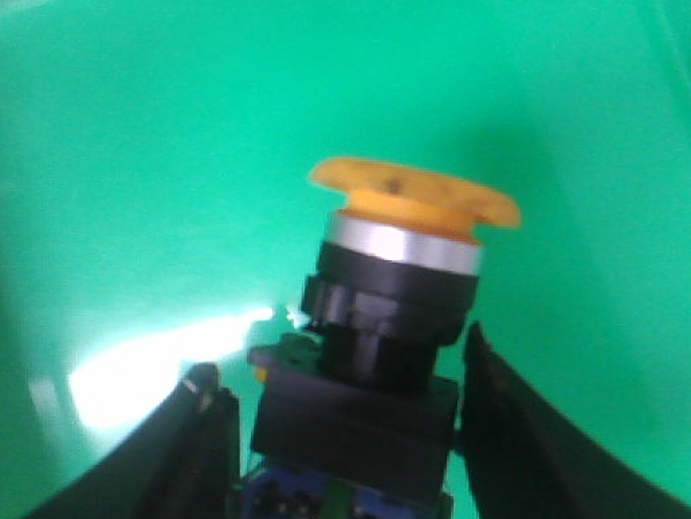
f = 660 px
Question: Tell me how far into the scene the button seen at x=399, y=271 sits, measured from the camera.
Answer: 100 millimetres.

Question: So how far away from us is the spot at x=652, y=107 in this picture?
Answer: 204 millimetres.

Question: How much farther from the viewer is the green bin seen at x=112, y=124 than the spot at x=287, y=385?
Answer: 101 millimetres.

